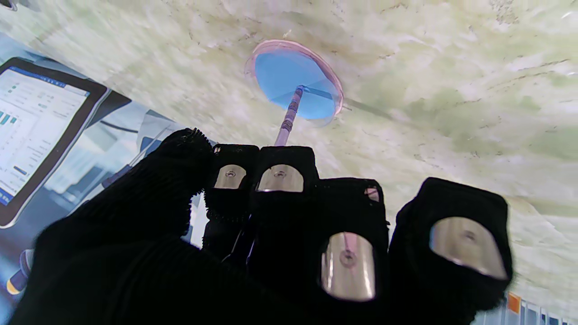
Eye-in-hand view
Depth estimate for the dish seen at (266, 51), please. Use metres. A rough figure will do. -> 0.20 metres.
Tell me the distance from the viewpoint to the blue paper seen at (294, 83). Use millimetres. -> 212 millimetres.
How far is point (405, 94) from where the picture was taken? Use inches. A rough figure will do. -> 7 inches.
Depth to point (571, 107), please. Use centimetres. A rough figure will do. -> 12 centimetres.
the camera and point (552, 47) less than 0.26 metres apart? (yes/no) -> Yes.
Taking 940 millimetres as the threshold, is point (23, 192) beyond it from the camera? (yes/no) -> No.
